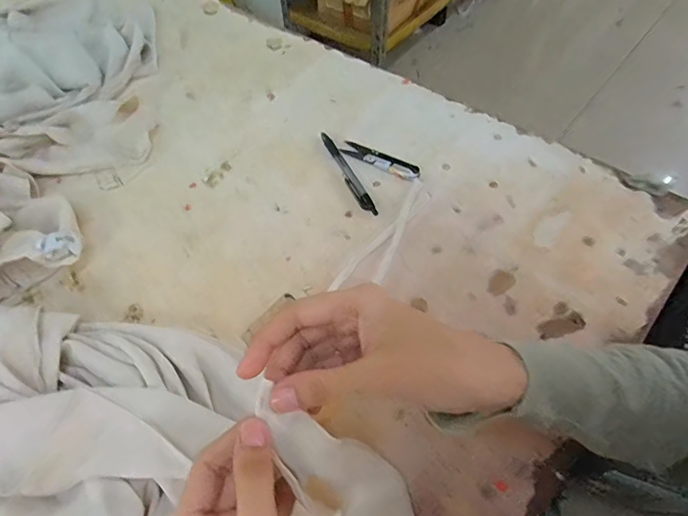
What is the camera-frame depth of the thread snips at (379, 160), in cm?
51.6
